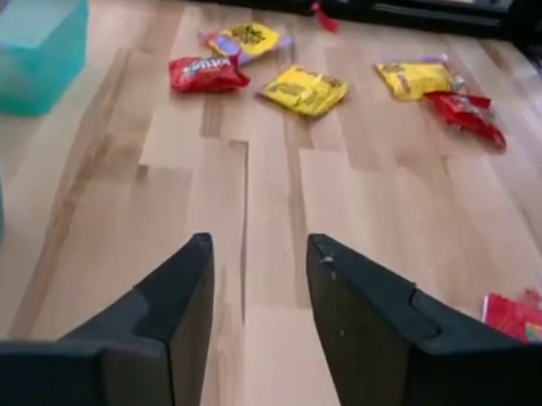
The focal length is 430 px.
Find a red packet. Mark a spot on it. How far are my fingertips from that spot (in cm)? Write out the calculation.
Where the fingertips would meet: pixel (262, 251), depth ≈ 11.0 cm
Red packet: pixel (199, 74), depth ≈ 41.5 cm
Forward = object depth − fingertip depth = 41.5 − 11.0 = 30.5 cm
Right of the fingertips ≈ -3.2 cm
Down from the fingertips ≈ -11.7 cm
Straight-line distance = √(forward² + right² + down²) = √(30.5² + (-3.2)² + (-11.7)²) = 32.8 cm
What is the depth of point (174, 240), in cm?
29.2
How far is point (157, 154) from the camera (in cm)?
35.1
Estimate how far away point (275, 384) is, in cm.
23.1
